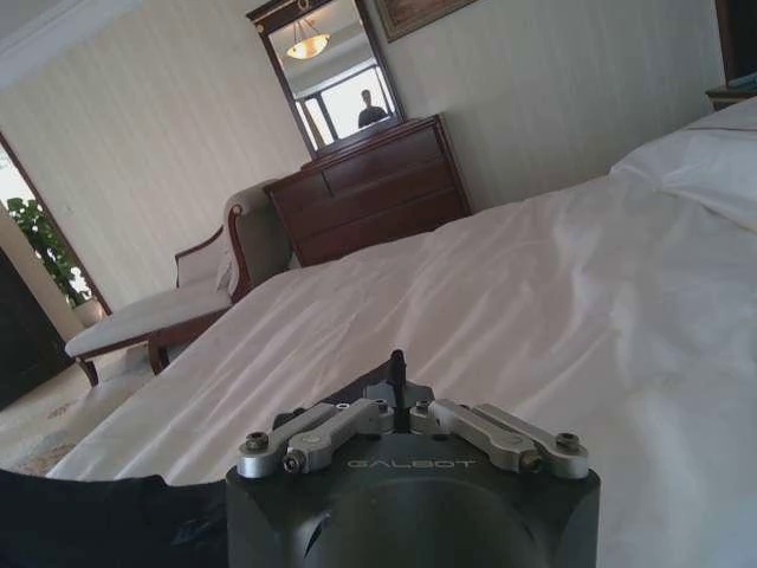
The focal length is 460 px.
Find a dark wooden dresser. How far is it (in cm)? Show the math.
Pixel: (390, 188)
Endpoints: (287, 230), (453, 161)
Span in pixels = √((453 - 287)² + (230 - 161)²) = 180 px
Real span ≈ 112.4 cm
Depth = focal length × real span / span in pixels = 460 × 112.4 / 180 = 287.2 cm
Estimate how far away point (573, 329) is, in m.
0.551
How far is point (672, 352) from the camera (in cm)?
44.6
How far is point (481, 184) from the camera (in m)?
3.147
